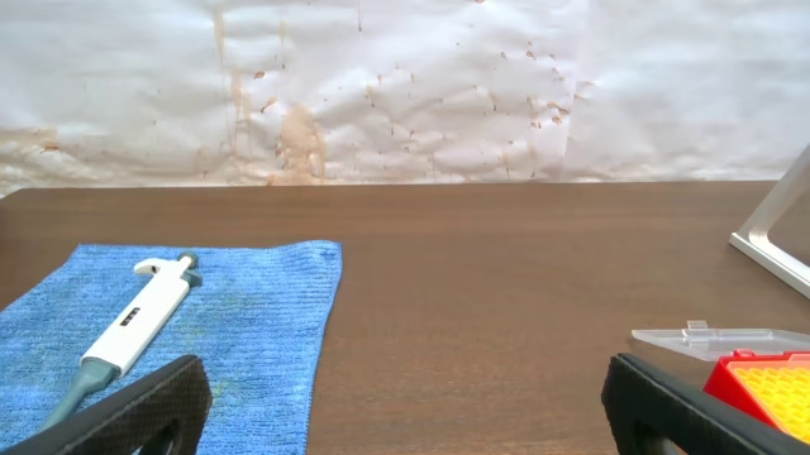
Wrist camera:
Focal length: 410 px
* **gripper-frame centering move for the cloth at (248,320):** left by 14.0 cm; down by 15.4 cm
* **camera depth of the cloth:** 35.2 cm
